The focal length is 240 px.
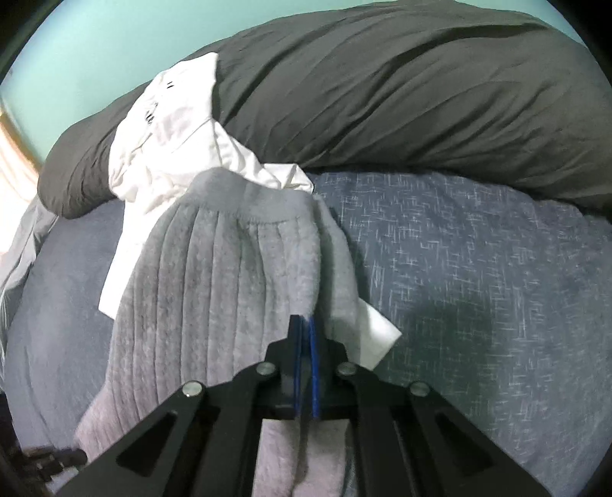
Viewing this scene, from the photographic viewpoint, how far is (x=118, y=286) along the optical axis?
0.24m

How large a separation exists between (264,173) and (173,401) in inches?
9.34

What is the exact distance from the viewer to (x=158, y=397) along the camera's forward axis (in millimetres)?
115

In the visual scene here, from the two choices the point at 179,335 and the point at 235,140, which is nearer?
the point at 179,335

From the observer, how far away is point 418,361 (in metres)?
0.15

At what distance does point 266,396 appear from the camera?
7.0cm

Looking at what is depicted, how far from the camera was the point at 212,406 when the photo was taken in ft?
0.20

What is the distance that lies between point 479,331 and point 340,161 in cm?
21.6

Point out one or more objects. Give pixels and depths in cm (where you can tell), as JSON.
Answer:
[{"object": "white garment", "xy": [165, 145], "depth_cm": 23.0}, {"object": "turquoise wall", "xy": [96, 50]}, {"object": "grey garment", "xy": [214, 283], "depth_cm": 13.9}, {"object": "dark grey pillow", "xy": [402, 87], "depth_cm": 15.3}]

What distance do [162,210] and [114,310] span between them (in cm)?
14.4

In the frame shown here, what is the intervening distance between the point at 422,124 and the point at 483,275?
5.86 inches

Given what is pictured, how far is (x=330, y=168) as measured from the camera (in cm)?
26.4

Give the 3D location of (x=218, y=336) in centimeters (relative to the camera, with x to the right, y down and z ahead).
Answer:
(-5.1, 4.6, 13.0)

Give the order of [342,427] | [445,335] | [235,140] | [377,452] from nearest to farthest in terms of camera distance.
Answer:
[377,452] < [342,427] < [445,335] < [235,140]

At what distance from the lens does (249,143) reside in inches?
9.37

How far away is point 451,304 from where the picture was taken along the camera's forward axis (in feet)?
0.52

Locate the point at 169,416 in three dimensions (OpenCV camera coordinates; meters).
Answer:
(-0.042, 0.049, 0.052)

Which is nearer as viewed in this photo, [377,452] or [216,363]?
[377,452]
